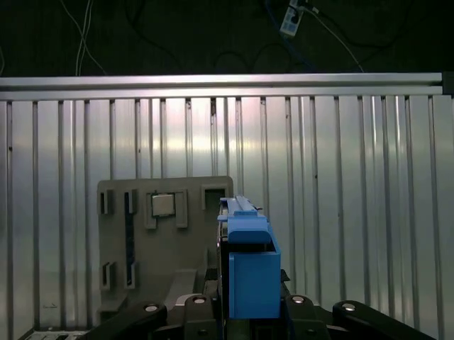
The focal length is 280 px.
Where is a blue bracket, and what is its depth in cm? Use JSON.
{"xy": [254, 272], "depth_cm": 11.2}
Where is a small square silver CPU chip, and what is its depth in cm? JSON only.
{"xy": [163, 203], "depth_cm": 42.5}
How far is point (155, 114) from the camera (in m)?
0.446
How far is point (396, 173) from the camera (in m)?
0.457
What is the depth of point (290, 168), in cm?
45.5
